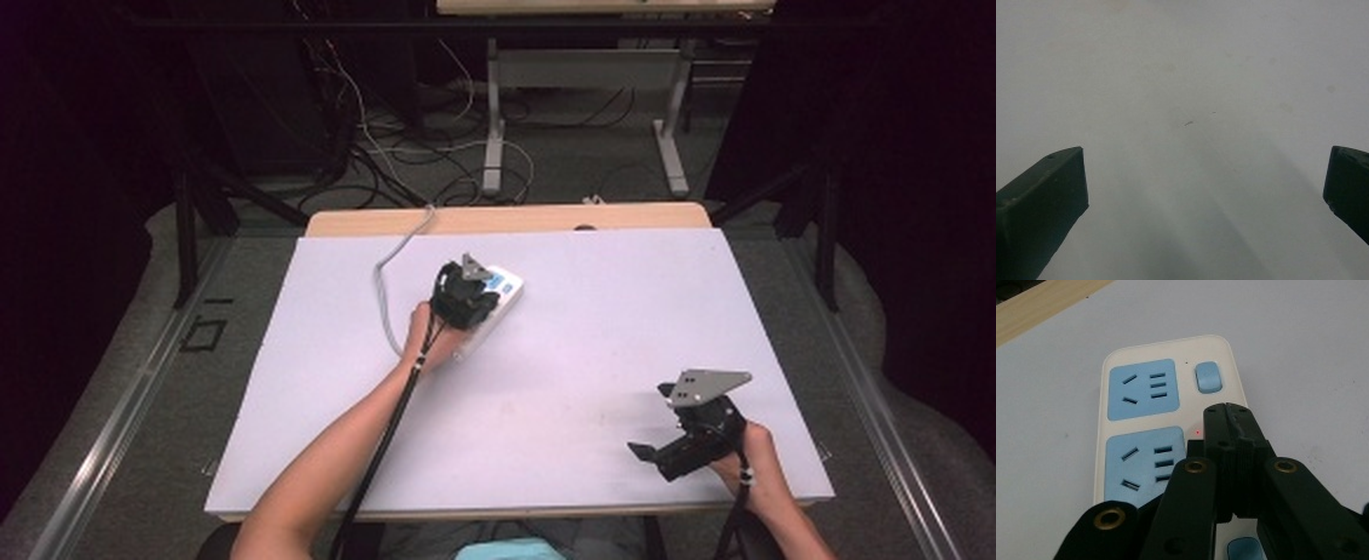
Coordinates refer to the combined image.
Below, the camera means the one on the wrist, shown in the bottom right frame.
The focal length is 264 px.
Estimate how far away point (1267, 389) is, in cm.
16.1
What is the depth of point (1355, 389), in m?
0.16
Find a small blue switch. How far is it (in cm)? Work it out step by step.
Pixel: (1208, 378)
Endpoints: (1196, 379), (1220, 376)
Apparent size = √((1220 − 1196)² + (379 − 376)²) = 24 px
Physical size ≈ 1.2 cm
Depth = focal length × physical size ÷ apparent size = 264 × 1.2 ÷ 24 = 13.2 cm
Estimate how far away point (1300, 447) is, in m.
0.14
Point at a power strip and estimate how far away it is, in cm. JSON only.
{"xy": [1133, 382], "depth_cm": 13.3}
